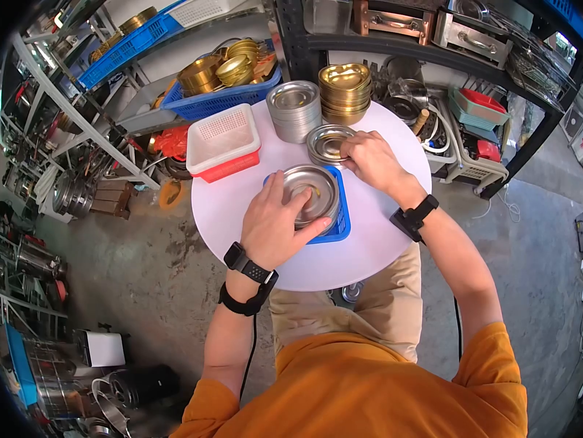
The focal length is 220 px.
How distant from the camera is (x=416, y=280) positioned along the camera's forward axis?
51.0 cm

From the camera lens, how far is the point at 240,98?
0.770 metres

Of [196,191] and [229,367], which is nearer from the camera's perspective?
[229,367]

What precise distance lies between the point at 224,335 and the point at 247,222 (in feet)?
0.593

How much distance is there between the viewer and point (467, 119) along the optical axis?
726mm

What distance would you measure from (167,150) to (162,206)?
1.387 ft

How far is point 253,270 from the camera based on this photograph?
28.8cm

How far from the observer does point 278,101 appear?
0.449m

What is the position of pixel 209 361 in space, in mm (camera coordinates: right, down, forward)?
(-144, 241, 307)

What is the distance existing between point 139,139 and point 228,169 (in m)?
1.282

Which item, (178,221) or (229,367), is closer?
(229,367)

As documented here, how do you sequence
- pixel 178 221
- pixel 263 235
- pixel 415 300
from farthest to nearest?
pixel 178 221 > pixel 415 300 > pixel 263 235

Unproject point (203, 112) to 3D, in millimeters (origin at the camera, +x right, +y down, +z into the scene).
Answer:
(-390, -462, 849)

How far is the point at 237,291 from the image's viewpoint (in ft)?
0.955

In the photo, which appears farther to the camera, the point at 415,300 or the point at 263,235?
the point at 415,300

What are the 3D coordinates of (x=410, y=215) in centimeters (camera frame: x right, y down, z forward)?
(19.1, -0.5, 32.3)

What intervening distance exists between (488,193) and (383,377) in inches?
55.06

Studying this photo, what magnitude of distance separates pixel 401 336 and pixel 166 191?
1651 millimetres

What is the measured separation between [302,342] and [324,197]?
374 millimetres

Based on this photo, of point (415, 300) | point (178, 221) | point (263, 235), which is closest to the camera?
point (263, 235)

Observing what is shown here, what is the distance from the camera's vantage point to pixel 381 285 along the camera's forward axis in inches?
21.57

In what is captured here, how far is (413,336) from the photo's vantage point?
437 mm

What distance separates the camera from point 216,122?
532mm
